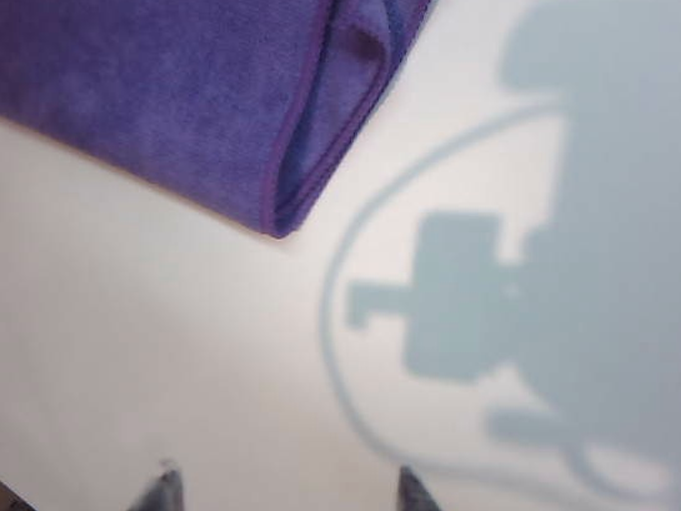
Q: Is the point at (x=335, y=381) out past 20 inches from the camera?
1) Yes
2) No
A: 2
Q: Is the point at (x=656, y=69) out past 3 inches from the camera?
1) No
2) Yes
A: 2
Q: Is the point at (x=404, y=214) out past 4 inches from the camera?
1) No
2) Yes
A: 2
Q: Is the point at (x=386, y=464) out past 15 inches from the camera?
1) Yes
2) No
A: 2
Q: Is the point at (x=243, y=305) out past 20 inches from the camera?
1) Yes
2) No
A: 2
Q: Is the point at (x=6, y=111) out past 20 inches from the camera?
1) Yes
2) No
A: 2
